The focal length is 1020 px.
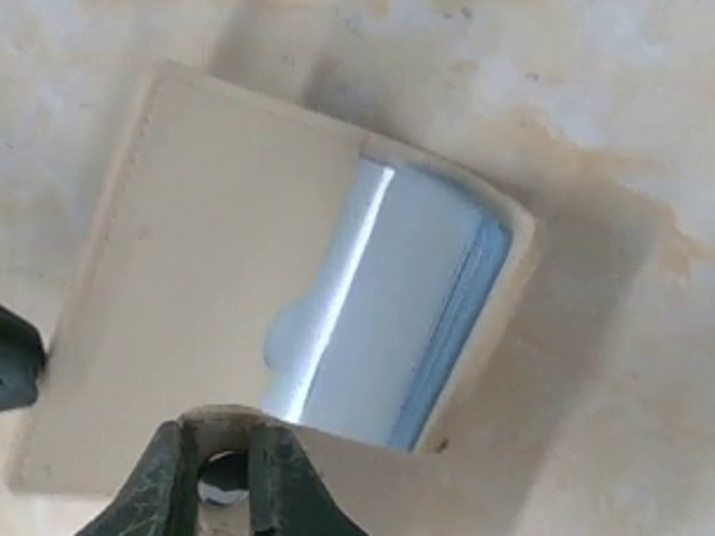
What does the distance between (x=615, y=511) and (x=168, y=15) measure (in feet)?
0.555

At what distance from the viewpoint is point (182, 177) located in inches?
8.34

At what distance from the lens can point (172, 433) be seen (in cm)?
13.3

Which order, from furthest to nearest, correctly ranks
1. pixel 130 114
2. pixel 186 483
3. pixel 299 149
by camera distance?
pixel 130 114 → pixel 299 149 → pixel 186 483

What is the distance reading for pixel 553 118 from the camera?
0.236 meters

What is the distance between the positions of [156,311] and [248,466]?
0.099m

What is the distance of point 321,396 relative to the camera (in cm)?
22.9

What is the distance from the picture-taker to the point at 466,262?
0.231 m

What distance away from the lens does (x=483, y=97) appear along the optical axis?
0.795ft

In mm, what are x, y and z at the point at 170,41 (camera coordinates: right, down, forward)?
(-51, -61, 273)

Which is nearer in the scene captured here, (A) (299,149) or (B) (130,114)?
(A) (299,149)

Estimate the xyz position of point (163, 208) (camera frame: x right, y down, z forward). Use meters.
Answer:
(-0.041, -0.012, 0.211)

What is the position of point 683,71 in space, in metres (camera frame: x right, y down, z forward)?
(0.069, -0.042, 0.226)

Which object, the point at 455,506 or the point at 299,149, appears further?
the point at 455,506

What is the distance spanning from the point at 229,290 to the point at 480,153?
0.224ft

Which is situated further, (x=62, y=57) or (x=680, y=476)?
(x=62, y=57)

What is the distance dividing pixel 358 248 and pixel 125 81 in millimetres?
96

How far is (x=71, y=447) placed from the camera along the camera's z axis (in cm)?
22.5

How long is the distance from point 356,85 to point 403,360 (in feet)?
0.229

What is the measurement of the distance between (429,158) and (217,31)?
7.3 cm

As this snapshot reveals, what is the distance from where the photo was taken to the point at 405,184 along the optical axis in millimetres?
227

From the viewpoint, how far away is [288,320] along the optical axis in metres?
0.227

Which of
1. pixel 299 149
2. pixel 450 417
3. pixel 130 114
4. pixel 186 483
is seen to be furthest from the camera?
pixel 130 114
